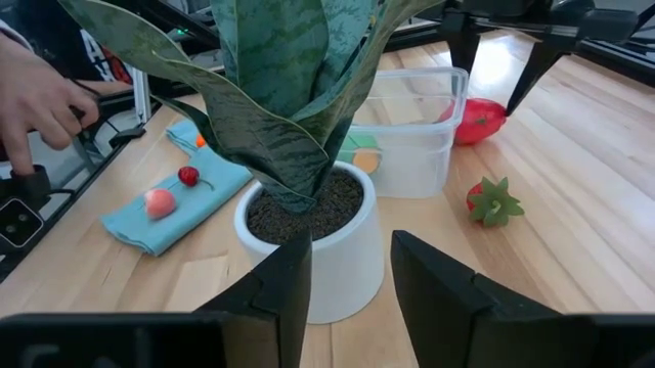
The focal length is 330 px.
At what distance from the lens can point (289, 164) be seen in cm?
17.6

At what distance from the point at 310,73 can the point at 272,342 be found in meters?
0.139

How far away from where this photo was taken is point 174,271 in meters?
0.298

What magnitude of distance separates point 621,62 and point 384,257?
0.432 meters

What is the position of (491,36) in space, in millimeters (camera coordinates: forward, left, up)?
(645, -326, 292)

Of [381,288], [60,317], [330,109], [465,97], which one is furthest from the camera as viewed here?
[465,97]

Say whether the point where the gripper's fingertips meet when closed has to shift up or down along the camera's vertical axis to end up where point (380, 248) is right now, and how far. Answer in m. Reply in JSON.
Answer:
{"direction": "down", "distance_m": 0.026}

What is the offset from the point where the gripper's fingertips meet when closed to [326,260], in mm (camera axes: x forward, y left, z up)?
(80, 9, -23)

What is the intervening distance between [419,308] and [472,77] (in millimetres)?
514

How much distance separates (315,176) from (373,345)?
113 millimetres

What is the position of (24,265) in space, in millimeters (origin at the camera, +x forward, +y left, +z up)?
(347, 315, -83)

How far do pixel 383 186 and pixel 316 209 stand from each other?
110 mm

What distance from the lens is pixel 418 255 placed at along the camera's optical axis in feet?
0.281

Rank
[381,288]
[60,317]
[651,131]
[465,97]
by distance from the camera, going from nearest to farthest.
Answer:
[60,317] → [381,288] → [465,97] → [651,131]

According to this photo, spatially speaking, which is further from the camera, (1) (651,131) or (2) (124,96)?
(2) (124,96)

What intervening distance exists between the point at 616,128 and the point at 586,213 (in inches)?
5.81

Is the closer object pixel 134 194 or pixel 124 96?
pixel 134 194

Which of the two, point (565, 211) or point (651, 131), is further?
point (651, 131)

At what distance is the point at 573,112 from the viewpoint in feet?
1.238

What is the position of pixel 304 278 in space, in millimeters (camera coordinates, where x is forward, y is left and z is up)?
(83, 5, -23)

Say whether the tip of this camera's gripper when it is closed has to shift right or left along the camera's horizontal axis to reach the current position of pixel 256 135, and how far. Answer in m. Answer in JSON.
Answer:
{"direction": "left", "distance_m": 0.041}

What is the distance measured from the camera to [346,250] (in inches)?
7.63

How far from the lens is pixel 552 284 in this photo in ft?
0.716

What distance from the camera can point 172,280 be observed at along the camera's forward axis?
0.288m

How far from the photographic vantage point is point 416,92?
0.331 meters

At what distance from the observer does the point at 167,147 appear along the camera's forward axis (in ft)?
1.705

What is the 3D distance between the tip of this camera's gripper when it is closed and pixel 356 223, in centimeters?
8.7
